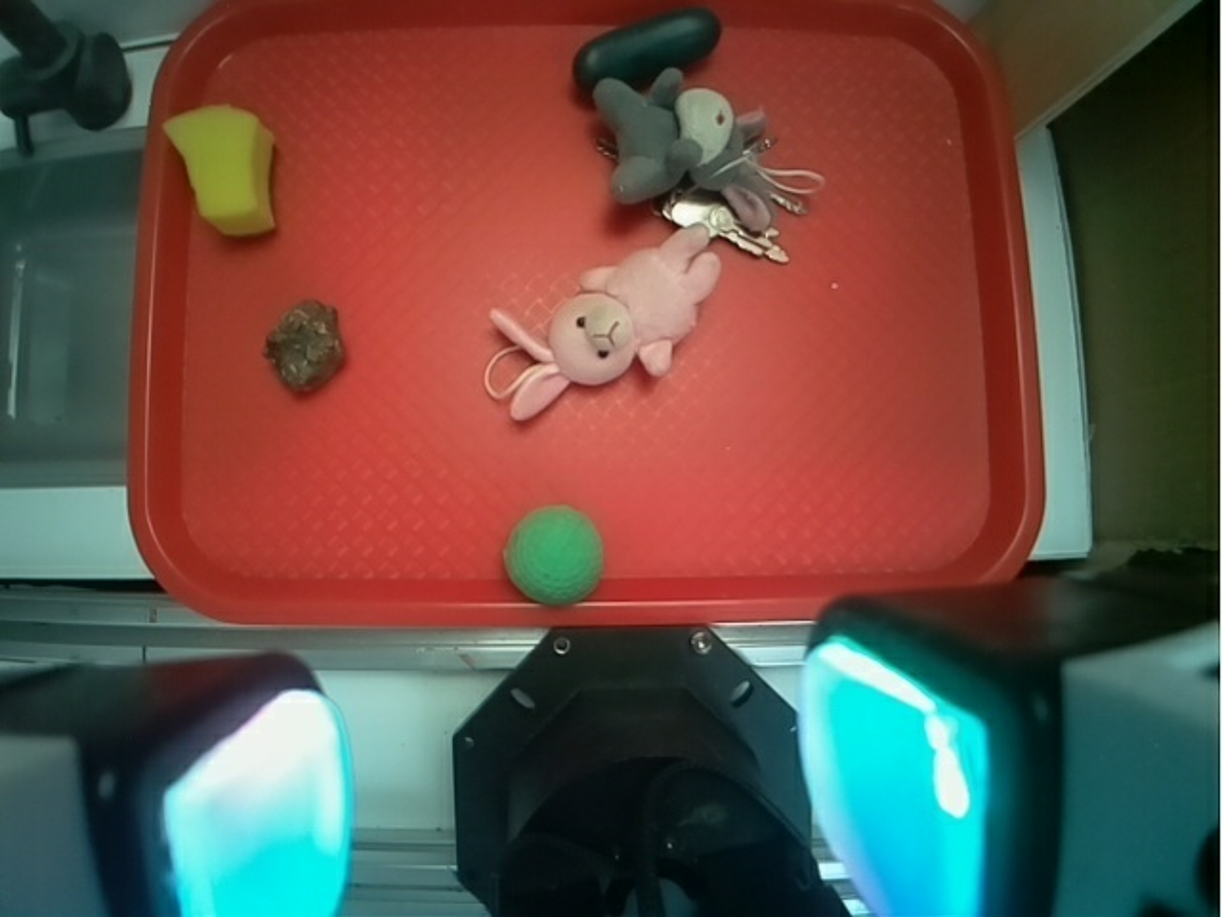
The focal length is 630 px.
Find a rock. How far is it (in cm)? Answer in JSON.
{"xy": [306, 342], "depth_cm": 27.9}
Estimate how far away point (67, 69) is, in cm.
26.7
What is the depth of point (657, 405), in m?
0.29
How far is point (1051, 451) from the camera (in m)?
0.30
